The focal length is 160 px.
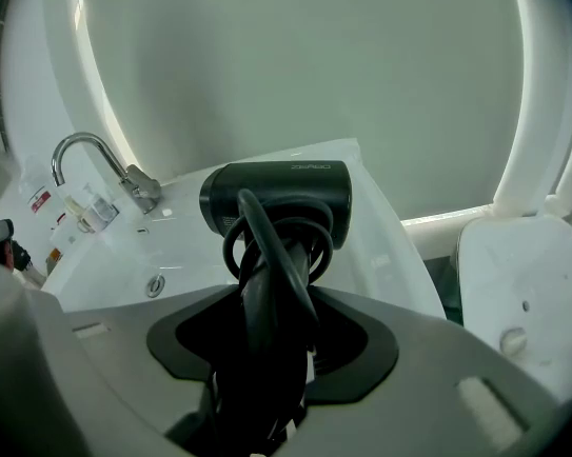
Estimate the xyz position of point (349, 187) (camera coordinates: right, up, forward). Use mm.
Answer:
(50, 31, 119)

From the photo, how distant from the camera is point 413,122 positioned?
30.1 cm

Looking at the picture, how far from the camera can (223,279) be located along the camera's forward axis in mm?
312

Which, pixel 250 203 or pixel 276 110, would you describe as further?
pixel 276 110

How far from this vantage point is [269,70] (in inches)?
10.05

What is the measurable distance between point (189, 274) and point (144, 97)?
53.7 cm

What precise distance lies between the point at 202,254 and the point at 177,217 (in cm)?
9.7

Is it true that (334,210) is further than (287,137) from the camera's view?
No

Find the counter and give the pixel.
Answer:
[385,252]

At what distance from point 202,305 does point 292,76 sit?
1.410 ft

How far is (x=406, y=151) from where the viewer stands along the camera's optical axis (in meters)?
0.361

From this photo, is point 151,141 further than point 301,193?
Yes

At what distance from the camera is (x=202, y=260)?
32.9cm

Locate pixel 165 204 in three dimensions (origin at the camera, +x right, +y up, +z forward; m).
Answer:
(-0.295, 0.053, 0.328)

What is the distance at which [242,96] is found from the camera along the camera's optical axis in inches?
11.84

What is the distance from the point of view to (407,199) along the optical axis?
47.0 cm

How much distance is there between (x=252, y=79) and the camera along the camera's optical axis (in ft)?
0.891

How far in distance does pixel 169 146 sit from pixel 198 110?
17.7cm
